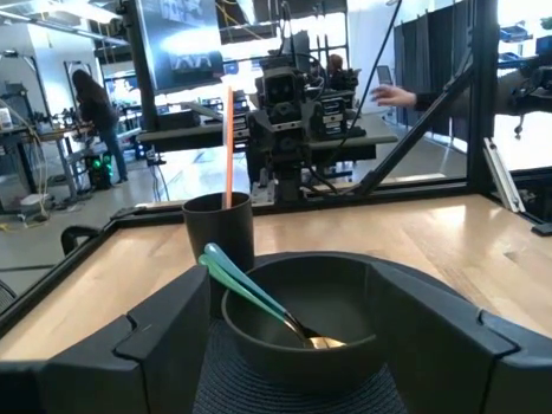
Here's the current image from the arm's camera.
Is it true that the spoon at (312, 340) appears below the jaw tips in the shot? Yes
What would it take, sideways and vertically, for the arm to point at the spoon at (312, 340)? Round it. Right 4 cm and down 16 cm
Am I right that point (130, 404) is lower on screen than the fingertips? Yes
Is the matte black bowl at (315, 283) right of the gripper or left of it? Right
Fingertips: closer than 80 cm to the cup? Yes
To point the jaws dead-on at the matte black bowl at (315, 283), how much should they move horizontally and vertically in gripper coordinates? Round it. Right 6 cm and down 15 cm
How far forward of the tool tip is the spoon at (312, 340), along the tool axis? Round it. 18 cm
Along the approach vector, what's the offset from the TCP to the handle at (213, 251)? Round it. 23 cm
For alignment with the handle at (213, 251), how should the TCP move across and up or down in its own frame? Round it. Left 4 cm and down 11 cm
